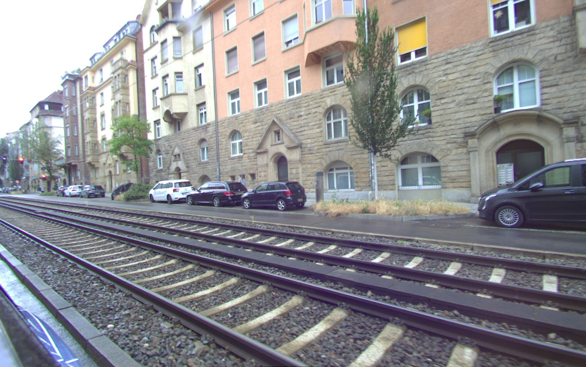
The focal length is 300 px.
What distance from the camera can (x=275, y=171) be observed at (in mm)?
21829

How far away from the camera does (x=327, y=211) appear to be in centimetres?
1303

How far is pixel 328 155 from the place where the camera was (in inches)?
725

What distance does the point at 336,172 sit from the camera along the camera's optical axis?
18.8m

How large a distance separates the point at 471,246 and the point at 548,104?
6.26 m

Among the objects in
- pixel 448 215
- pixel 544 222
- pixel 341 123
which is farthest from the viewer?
pixel 341 123

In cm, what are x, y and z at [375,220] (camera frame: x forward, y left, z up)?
(1140, -325, -136)

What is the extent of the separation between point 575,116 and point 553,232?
6.08 meters

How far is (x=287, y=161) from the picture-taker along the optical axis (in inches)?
820

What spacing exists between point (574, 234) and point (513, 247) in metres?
1.38

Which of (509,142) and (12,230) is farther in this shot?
(509,142)

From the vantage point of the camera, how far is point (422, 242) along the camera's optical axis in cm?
1525

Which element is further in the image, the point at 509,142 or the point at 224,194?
the point at 224,194

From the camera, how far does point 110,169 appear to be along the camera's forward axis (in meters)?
41.6

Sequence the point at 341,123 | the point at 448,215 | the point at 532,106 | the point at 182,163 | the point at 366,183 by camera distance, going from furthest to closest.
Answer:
the point at 182,163 > the point at 341,123 > the point at 366,183 > the point at 532,106 > the point at 448,215

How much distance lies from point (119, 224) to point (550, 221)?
14323mm

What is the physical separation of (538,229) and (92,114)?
2033 inches

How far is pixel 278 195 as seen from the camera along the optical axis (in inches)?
595

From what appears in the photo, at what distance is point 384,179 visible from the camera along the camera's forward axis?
16.2 metres

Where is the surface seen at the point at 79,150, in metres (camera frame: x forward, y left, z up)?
(50.36, 34.51, 5.09)

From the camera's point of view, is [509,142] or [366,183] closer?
[509,142]

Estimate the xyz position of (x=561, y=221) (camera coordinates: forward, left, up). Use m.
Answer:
(8.19, -7.34, -1.03)

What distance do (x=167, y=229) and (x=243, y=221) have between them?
8.88 ft
